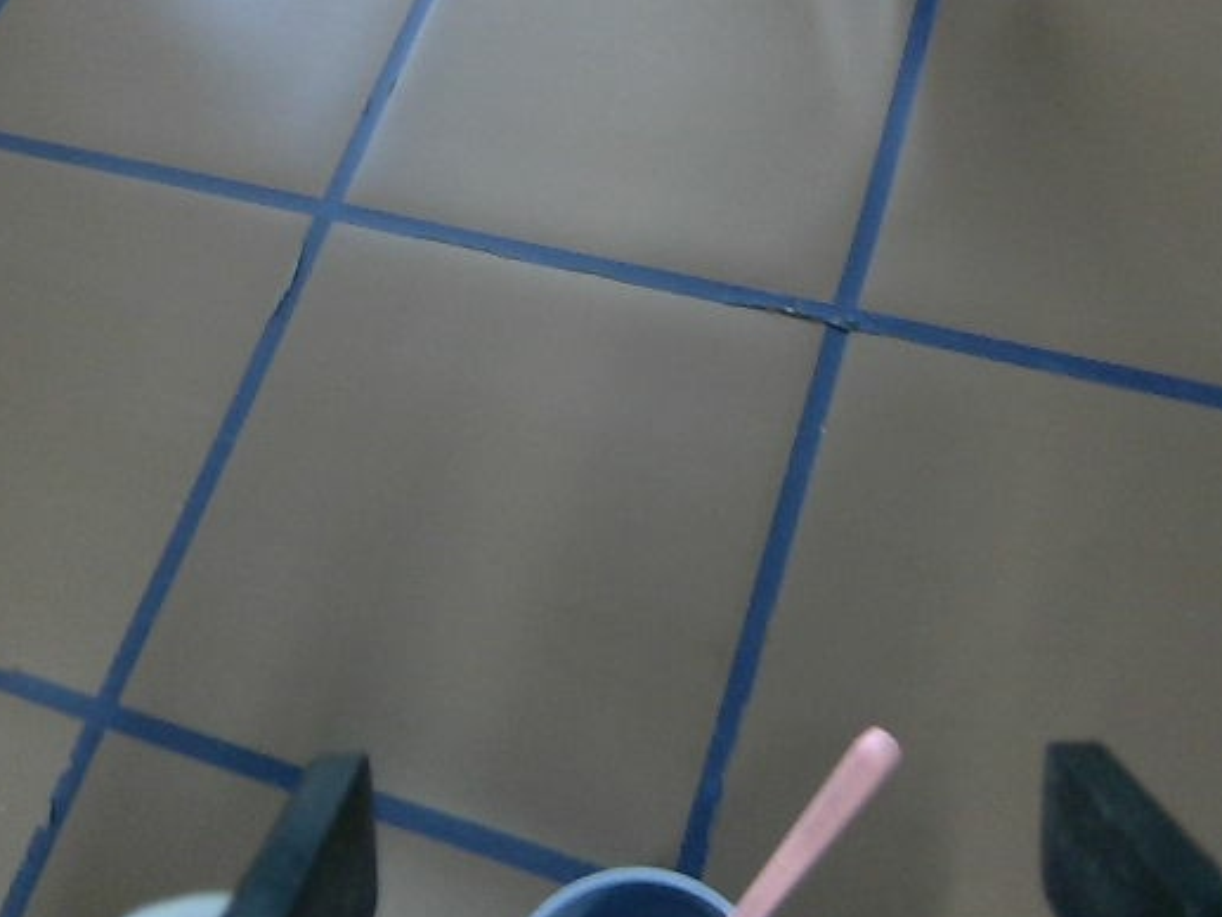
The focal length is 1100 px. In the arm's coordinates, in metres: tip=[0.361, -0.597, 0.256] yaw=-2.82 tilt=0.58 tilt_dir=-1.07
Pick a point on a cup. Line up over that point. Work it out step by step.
Cup: at (622, 906)
Going straight down, the gripper lands at: (744, 855)
Error right in the picture ~ -0.034 m
Error up in the picture ~ -0.017 m
Picture right, in the arm's axes = (cos(yaw), sin(yaw)) = (cos(-2.82), sin(-2.82)) = (-0.949, -0.316)
Picture up, in the arm's axes = (-sin(yaw), cos(yaw)) = (0.316, -0.949)
Move = error right * picture right + error up * picture up = -0.034 * (-0.949, -0.316) + (-0.017) * (0.316, -0.949) = (0.027, 0.027) m
Target = tip + move = (0.361, -0.597) + (0.027, 0.027) = (0.388, -0.570) m
Distance to move = sqrt(0.027**2 + 0.027**2) = 0.038 m
Lined up before moving (within 0.02 m)? 0.038 >= 0.02, so no
